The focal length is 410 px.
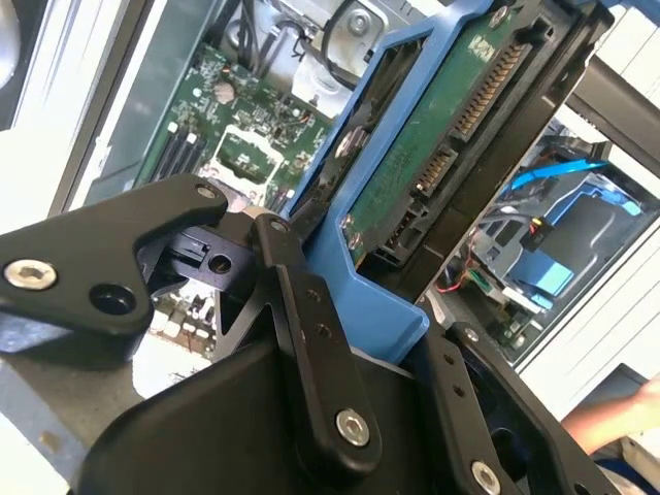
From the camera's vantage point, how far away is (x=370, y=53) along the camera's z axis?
33.5cm

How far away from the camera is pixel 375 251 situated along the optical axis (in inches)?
4.59

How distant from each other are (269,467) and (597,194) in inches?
15.96

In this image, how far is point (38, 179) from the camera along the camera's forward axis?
1.562 feet

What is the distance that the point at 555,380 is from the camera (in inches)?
25.18

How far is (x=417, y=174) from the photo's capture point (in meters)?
0.111

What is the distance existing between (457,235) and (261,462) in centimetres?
7.7

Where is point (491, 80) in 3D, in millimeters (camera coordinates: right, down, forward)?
(42, -42, 104)

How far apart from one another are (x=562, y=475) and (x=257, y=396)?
64 mm

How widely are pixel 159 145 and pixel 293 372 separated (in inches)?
16.70

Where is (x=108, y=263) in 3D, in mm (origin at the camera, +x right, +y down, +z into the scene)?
(-40, 3, 73)

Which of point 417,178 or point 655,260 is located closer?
point 417,178

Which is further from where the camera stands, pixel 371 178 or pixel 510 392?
pixel 371 178

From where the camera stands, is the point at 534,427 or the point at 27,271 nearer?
the point at 27,271

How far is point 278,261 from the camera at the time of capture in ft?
0.326

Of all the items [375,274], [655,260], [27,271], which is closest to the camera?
[27,271]

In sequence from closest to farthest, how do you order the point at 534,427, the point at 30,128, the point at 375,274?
the point at 534,427, the point at 375,274, the point at 30,128

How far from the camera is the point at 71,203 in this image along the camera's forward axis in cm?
31.2

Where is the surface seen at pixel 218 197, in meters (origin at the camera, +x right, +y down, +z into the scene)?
(-0.030, -0.013, 0.112)

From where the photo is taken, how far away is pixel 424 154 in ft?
0.366

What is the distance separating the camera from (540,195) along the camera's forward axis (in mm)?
363

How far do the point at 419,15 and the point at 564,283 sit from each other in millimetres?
260

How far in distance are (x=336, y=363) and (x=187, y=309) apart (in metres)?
0.469
